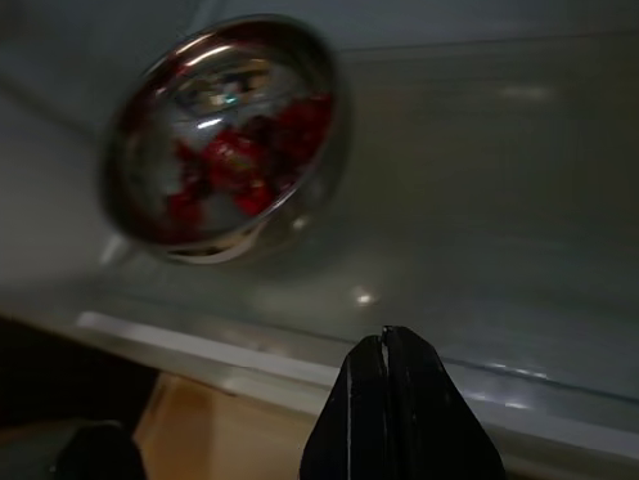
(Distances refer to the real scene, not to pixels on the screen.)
how far is it pixel <408, 457> to pixel <174, 152>
A rough figure will do. Use a full sentence.
Answer:
The direct distance between pixel <408, 457> and pixel <174, 152> works out to 0.31 meters.
In terms of depth, which comes first from the camera: pixel <170, 207> or pixel <355, 389>? Use a full sentence.
Answer:
Of pixel <170, 207> and pixel <355, 389>, nearest the camera position is pixel <355, 389>.
depth from camera for pixel <171, 111>
A rough figure will do. Use a full sentence.
Answer:
Seen from the camera, pixel <171, 111> lies at a depth of 0.36 meters.
Which has the larger depth value, pixel <408, 457> or pixel <279, 31>? Use a full sentence.
Answer:
For pixel <408, 457> versus pixel <279, 31>, the deeper object is pixel <279, 31>.
Checking: how far is pixel <140, 174> from my camera right now? A rough figure will do. Use a full sentence.
Answer:
The picture puts pixel <140, 174> at a depth of 0.35 meters.
Give the depth of pixel <174, 152> relative to the camera. A rough figure will do. Use a full sentence.
Answer:
Seen from the camera, pixel <174, 152> lies at a depth of 0.35 meters.
So how far is pixel <355, 389> from pixel <140, 174>? A rough figure will do. Use a full sentence.
Answer:
Pixel <355, 389> and pixel <140, 174> sit about 0.30 meters from each other.
